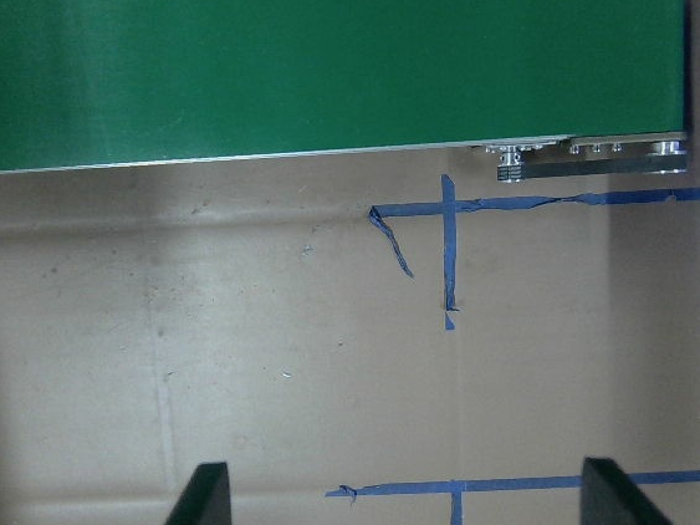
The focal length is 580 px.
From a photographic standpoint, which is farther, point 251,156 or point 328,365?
point 328,365

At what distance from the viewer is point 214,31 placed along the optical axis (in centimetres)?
39.2

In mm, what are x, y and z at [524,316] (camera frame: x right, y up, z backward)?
(144, -45, -477)

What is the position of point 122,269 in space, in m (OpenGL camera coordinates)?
(-0.190, -0.006, -0.485)

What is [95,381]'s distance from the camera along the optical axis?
0.498m

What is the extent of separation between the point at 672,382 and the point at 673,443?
0.054 meters

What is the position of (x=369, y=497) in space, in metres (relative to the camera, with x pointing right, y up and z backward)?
(0.017, -0.204, -0.501)

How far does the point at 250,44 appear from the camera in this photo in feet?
1.286

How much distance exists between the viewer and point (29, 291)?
49.1 centimetres

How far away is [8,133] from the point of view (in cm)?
40.4

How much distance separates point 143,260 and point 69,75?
0.154m

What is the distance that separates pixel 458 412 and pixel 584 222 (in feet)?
0.622

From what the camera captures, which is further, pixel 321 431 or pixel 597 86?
pixel 321 431

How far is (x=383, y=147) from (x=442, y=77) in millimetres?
60

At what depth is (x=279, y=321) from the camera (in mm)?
486

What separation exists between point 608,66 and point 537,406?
27.3 centimetres

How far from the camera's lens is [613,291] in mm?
472

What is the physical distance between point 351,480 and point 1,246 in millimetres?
355

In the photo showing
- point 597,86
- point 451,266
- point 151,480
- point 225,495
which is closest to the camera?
point 225,495

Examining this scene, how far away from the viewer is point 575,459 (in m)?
0.490

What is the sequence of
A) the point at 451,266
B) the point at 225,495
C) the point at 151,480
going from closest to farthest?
the point at 225,495 → the point at 451,266 → the point at 151,480

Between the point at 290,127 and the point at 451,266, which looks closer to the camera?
the point at 290,127

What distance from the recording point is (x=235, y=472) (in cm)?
50.3
